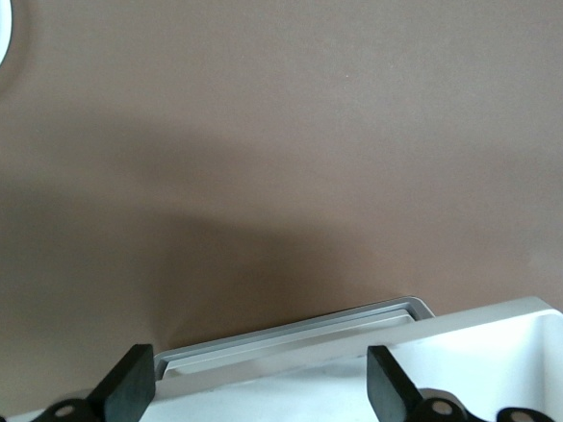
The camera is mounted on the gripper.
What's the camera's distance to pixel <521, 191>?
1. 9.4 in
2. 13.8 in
2
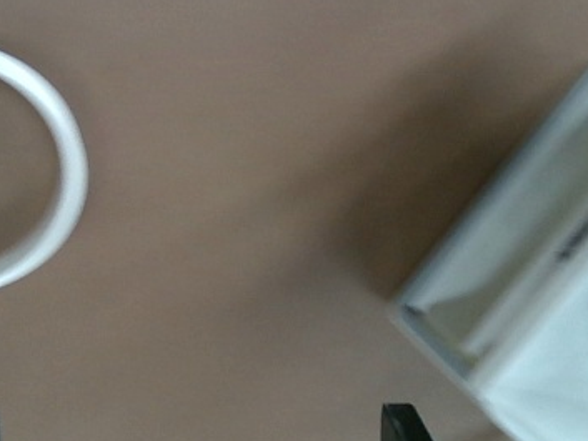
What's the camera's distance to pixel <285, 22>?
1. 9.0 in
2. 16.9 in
2
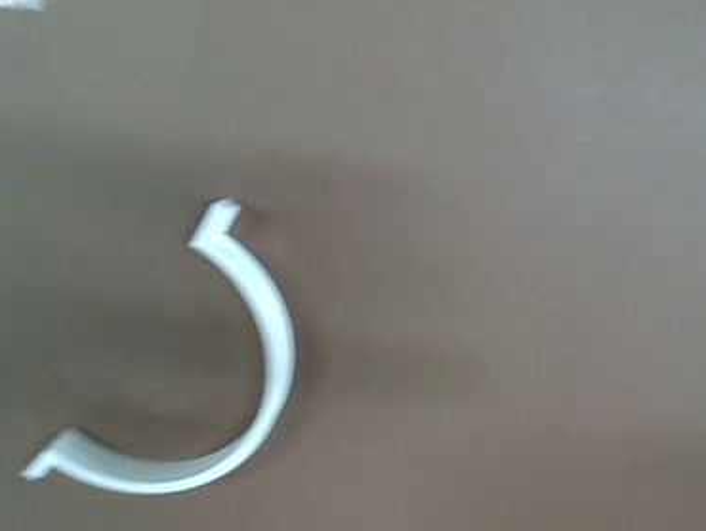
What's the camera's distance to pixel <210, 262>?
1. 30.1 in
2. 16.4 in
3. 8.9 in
2
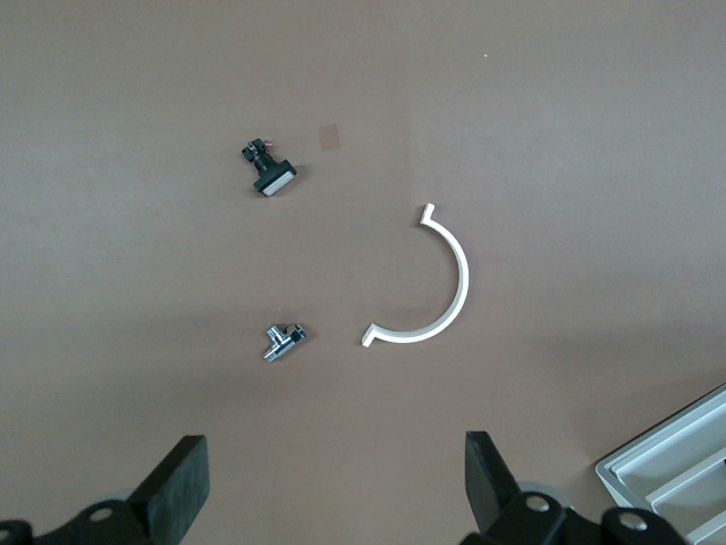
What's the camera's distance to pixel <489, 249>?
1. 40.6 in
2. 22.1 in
2
